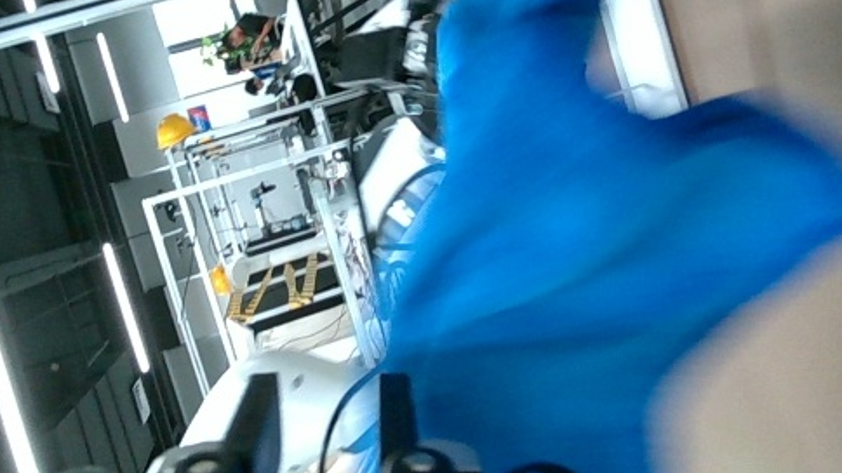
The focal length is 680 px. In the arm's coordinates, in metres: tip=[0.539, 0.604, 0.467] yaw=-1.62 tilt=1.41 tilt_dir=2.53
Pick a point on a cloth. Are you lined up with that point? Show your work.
Cloth: at (592, 237)
Where the gripper would land if it went straight down: (622, 309)
Gap right in the image: about -0.020 m
Gap up in the image: about 0.002 m
Image right, in the arm's axes = (cos(yaw), sin(yaw)) = (cos(-1.62), sin(-1.62)) = (-0.049, -0.999)
Image up, in the arm's axes = (-sin(yaw), cos(yaw)) = (0.999, -0.049)
Move = gap right * image right + gap up * image up = -0.020 * (-0.049, -0.999) + 0.002 * (0.999, -0.049) = (0.003, 0.020) m
Goal = tip + move = (0.539, 0.604) + (0.003, 0.020) = (0.542, 0.624) m
Length of the move = sqrt(0.003^2 + 0.020^2) = 0.02022 m
Lined up (within 0.02 m)? 0.02022 >= 0.02, so no
